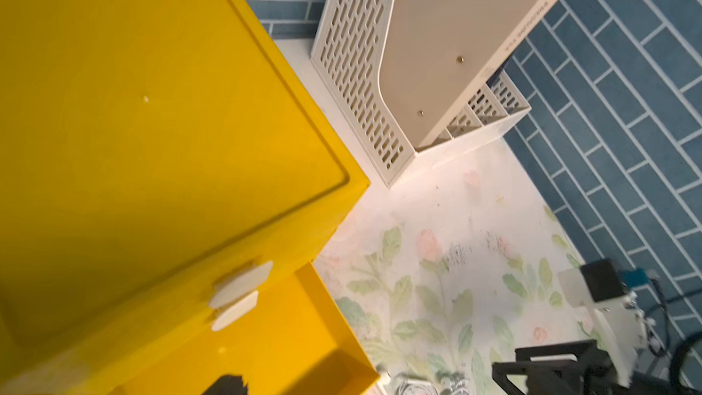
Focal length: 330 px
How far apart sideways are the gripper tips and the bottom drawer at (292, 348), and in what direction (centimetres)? I'd say 9.9cm left.
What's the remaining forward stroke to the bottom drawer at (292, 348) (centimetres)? Something like 18.4cm.
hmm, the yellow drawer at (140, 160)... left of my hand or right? I'm going with left.
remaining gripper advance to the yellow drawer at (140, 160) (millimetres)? Estimated 93mm.
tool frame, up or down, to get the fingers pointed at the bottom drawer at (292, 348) It's down.
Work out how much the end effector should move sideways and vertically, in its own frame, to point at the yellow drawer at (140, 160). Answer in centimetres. The gripper should go 12.4cm left and 2.7cm up.
